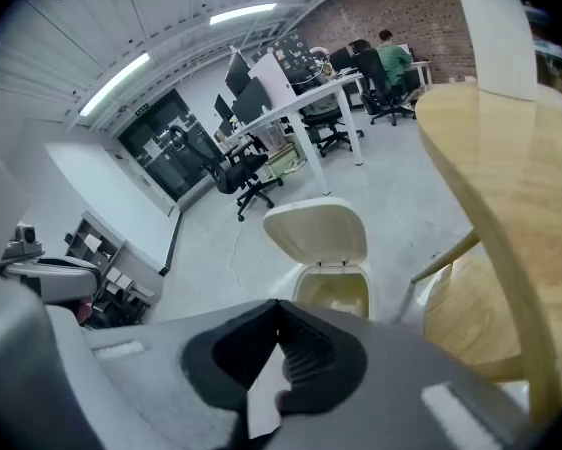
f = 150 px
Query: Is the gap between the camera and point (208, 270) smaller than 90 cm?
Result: no
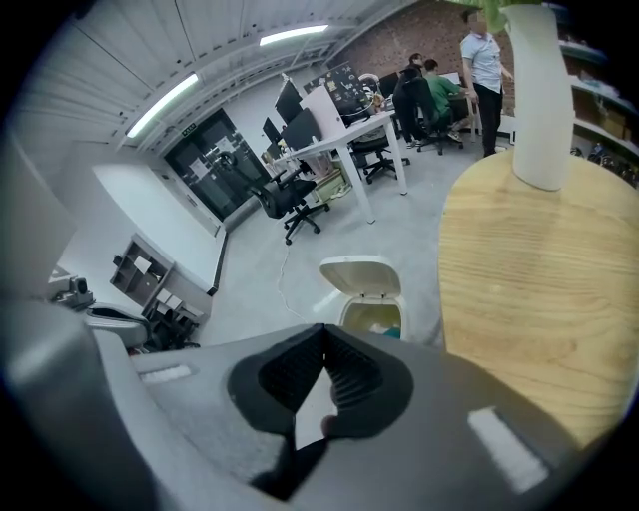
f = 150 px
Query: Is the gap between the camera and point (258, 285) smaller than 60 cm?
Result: no
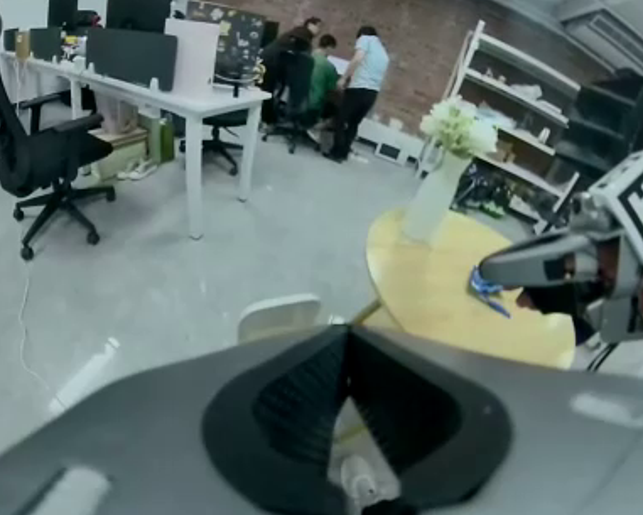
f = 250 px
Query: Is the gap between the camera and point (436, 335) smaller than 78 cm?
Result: yes
